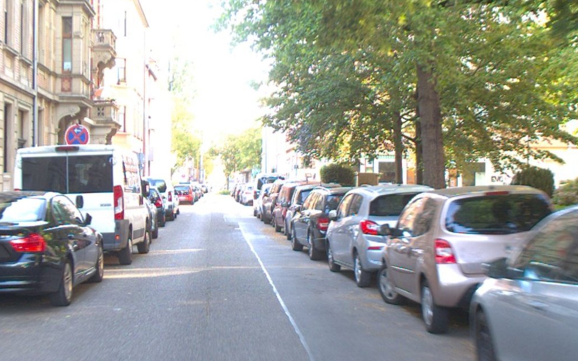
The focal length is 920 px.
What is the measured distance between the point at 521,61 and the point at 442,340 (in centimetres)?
2707

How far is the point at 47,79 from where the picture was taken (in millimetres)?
33278

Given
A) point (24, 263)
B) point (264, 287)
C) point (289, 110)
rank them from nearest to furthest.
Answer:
point (24, 263) → point (264, 287) → point (289, 110)

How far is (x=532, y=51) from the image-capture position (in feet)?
117

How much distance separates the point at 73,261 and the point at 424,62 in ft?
71.1

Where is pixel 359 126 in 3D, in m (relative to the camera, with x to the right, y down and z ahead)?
(3.13, -2.27, 40.92)

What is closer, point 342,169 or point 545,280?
point 545,280

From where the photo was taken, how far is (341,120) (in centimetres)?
4101

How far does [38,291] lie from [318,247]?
349 inches

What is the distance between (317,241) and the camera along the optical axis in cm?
1914

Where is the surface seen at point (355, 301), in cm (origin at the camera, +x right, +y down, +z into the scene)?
(88, 153, 1226)

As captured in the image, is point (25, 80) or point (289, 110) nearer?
point (25, 80)

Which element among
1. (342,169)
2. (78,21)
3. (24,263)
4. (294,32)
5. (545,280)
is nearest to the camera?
(545,280)

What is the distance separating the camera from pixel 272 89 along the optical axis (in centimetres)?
4026

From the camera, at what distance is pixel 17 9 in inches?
1099

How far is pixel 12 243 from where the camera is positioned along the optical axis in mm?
10715

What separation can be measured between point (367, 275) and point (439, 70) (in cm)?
1550

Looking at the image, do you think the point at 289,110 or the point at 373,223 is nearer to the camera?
the point at 373,223

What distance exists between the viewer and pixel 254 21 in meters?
29.0

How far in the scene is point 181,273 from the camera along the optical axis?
15.3m

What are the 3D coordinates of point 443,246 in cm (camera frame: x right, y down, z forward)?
(162, 66, 975)

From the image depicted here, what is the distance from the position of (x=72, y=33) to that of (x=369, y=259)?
78.5 ft

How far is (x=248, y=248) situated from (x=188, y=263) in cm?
460
